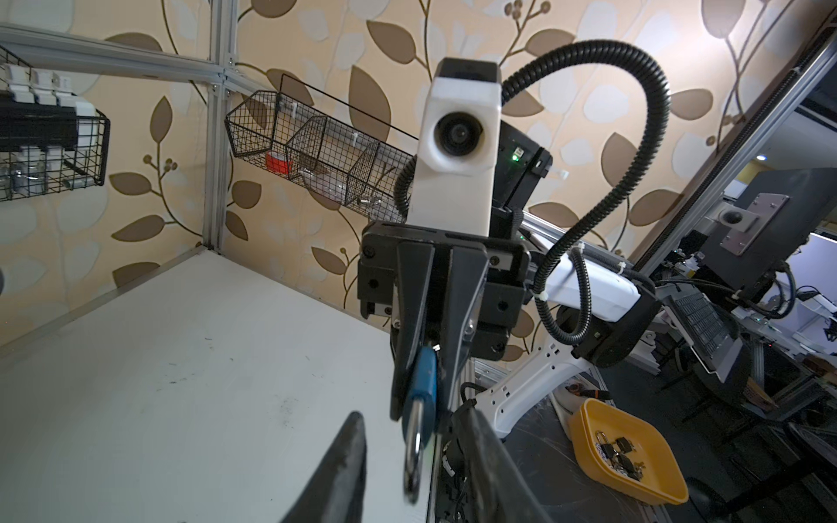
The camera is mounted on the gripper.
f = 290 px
Query: Are you pointing at the held blue padlock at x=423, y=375 closely enough that the miss is under 2 centimetres?
Result: Yes
